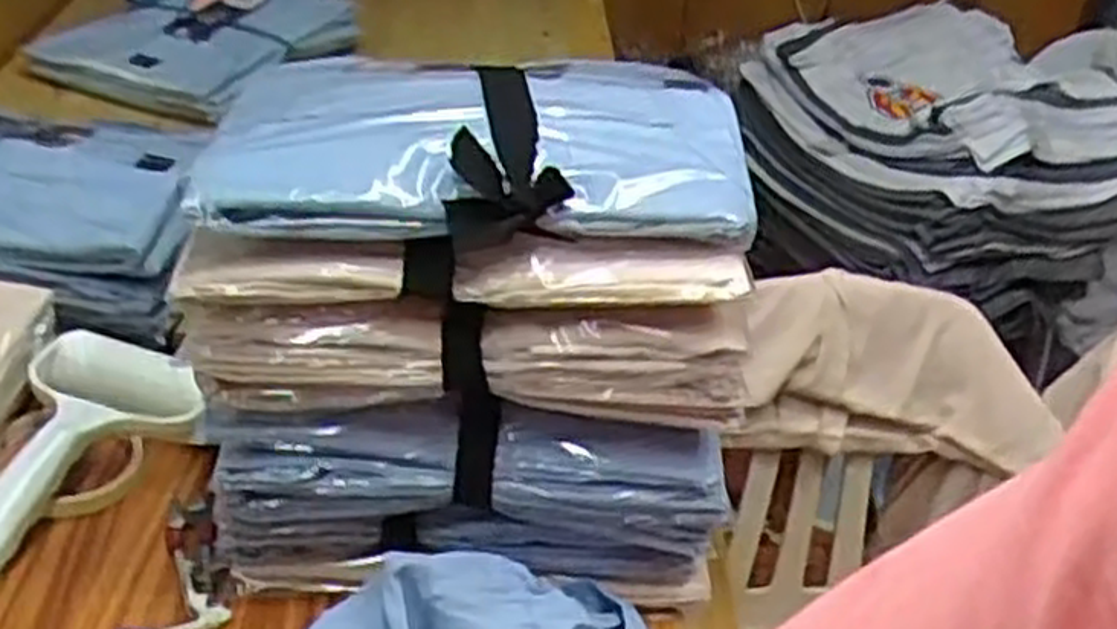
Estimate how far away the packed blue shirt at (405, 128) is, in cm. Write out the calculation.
Opposite edges: (193, 160), (750, 175)
Real size ~ 27.1 cm
Apparent size = sqrt((750 - 193)**2 + (175 - 160)**2) = 557 px
Focal length ~ 1150 px
Distance = focal length * real size / apparent size = 1150 * 27.1 / 557 = 56.0 cm
